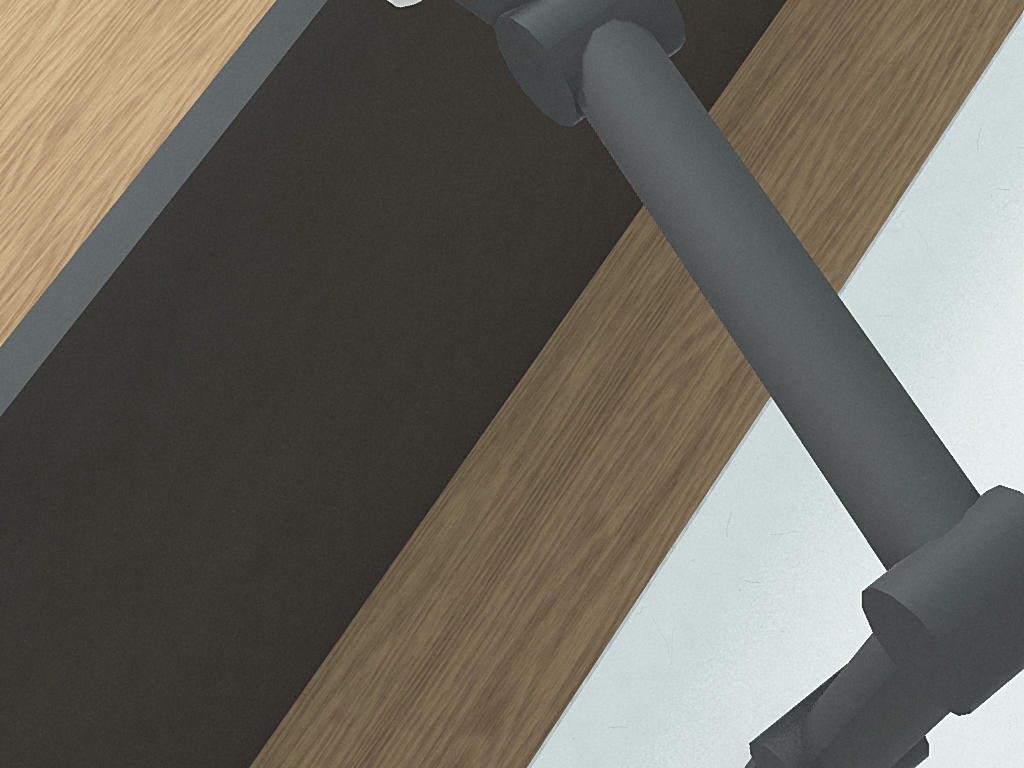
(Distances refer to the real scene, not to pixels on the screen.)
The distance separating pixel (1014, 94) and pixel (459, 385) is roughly 58 cm.
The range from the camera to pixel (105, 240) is 108 cm.
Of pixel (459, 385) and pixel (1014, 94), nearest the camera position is pixel (1014, 94).
